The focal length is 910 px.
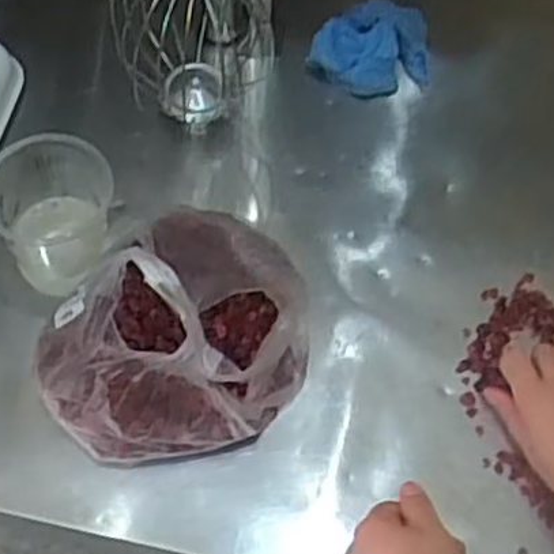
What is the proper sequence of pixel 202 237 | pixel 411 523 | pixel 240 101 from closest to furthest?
pixel 411 523 → pixel 202 237 → pixel 240 101

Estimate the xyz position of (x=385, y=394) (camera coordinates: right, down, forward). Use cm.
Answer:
(8.2, 8.9, 69.4)

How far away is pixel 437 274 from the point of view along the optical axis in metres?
0.75

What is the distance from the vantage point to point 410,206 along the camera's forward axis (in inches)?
30.75

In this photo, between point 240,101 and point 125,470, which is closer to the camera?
point 125,470

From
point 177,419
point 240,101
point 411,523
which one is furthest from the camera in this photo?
point 240,101

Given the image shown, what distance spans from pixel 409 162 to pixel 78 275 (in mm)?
305

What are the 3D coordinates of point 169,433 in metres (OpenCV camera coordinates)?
(-0.075, 0.109, 0.628)

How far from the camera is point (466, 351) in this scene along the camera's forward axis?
715 millimetres

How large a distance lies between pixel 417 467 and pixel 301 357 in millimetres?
115

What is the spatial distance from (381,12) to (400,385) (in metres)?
0.34

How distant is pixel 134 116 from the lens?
790 mm

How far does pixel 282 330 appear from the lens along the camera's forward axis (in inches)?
25.15

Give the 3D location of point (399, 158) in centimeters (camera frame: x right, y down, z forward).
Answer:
(10.5, -10.2, 79.7)

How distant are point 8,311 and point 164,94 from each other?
0.742 feet

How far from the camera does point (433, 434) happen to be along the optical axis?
2.227 ft

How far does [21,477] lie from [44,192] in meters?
0.21

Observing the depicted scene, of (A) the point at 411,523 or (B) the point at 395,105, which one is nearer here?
(A) the point at 411,523

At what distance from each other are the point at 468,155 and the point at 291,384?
0.27m

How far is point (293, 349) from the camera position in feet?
2.21

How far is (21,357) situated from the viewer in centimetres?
71.1

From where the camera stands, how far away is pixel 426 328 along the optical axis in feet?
2.38

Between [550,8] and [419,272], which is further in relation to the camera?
[550,8]
